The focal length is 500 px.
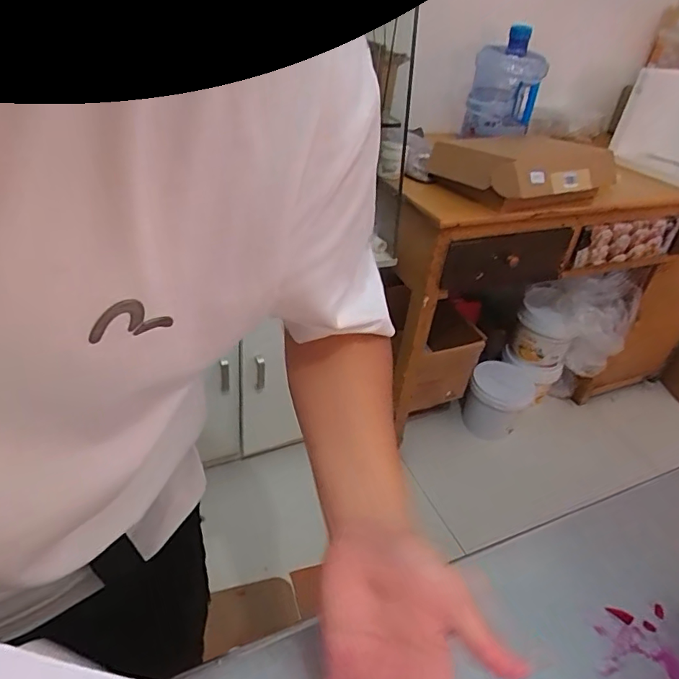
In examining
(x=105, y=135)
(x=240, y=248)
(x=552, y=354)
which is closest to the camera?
(x=105, y=135)

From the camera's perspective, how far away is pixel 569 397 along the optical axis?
1.760m

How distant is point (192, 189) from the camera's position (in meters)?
0.215

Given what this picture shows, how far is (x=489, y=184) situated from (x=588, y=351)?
717 mm

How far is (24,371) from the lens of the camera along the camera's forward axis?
0.717ft

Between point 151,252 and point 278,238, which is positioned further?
point 278,238

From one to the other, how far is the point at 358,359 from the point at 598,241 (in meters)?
1.044

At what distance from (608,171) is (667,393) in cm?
98.4

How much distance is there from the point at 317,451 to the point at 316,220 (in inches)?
6.55

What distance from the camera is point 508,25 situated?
4.421 feet

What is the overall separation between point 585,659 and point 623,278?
119.9 cm

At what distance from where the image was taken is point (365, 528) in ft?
1.025

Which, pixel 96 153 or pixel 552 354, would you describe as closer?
pixel 96 153

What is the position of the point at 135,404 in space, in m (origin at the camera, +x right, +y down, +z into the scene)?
(-0.119, 0.038, 0.293)

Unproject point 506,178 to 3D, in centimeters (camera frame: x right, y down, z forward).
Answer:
(32.8, -31.7, 98.5)

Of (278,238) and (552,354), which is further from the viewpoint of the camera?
(552,354)

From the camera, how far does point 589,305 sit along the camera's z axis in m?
1.435

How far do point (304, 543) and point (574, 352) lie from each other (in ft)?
3.156

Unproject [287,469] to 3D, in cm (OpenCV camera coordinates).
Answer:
(-14.3, 36.0, 138.9)

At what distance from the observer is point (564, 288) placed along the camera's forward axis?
1.466 m

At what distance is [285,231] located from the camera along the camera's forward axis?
253mm

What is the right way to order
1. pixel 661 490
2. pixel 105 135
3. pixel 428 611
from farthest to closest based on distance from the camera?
pixel 661 490 > pixel 428 611 > pixel 105 135

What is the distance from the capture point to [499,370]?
157.7 cm
